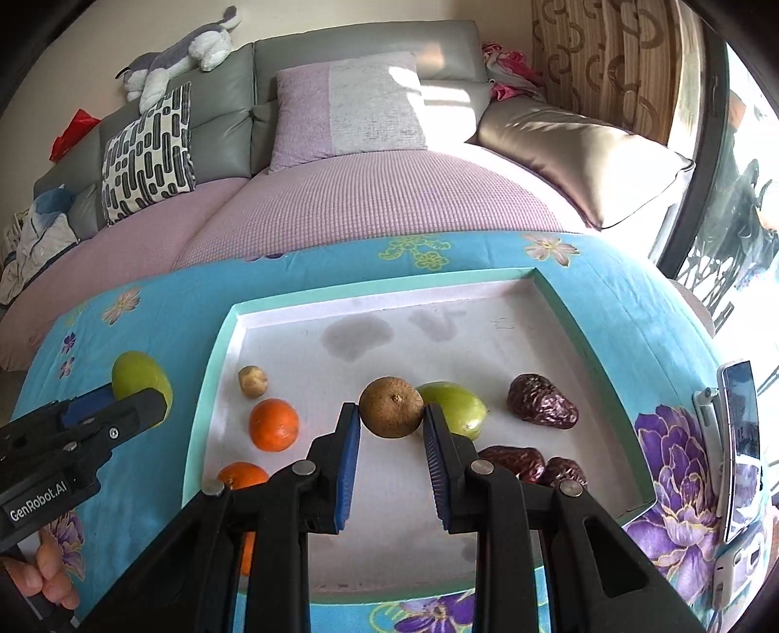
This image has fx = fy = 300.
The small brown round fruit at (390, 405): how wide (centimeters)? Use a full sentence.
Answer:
Edge to edge, the small brown round fruit at (390, 405) spans 2.4 cm.
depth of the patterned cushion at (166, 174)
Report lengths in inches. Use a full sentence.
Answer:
The depth of the patterned cushion at (166, 174) is 22.9 in.
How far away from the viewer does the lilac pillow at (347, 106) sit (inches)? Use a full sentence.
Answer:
In camera coordinates, the lilac pillow at (347, 106) has a depth of 21.6 in.
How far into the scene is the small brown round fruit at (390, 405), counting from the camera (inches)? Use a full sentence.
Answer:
The z-distance from the camera to the small brown round fruit at (390, 405) is 4.4 in.
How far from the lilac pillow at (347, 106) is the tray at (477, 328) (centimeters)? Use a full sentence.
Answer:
The distance of the tray at (477, 328) from the lilac pillow at (347, 106) is about 63.6 cm.
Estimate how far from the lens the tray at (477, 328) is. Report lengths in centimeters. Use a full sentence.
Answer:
The tray at (477, 328) sits 24.8 cm from the camera.
